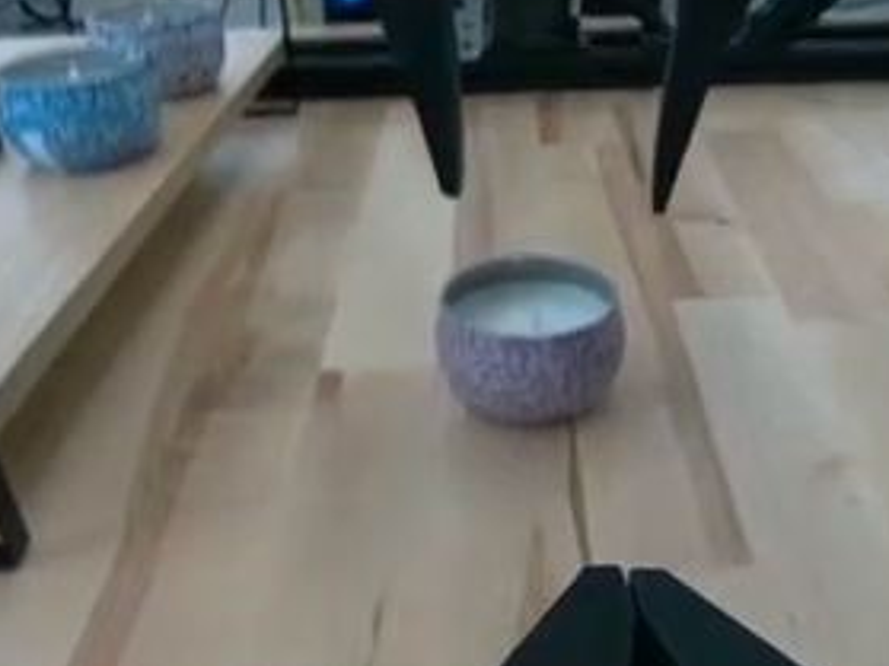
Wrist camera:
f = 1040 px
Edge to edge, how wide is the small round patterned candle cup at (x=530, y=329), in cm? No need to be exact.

about 6 cm

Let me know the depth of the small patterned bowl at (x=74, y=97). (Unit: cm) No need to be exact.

about 39 cm

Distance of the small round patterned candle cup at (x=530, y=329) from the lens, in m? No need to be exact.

about 0.34 m

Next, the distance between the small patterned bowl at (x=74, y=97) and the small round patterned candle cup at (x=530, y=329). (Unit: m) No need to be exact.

about 0.20 m

